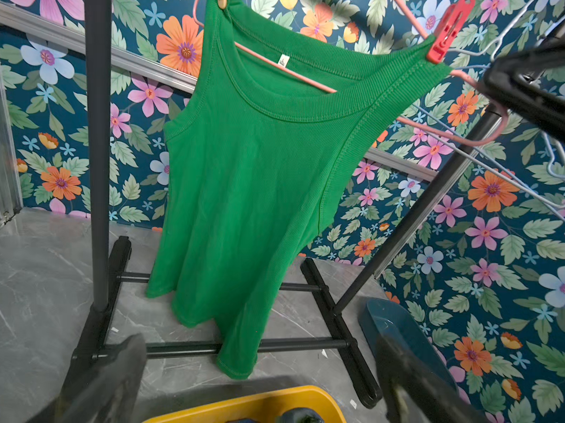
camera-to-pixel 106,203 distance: 0.301 meters.
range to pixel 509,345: 0.642 meters.
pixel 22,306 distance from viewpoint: 0.384 meters.
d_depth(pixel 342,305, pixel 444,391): 0.571 meters.
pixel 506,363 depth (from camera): 0.641 meters.
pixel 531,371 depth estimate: 0.601 meters.
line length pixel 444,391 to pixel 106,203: 0.371 meters.
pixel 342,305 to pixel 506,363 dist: 0.427 meters.
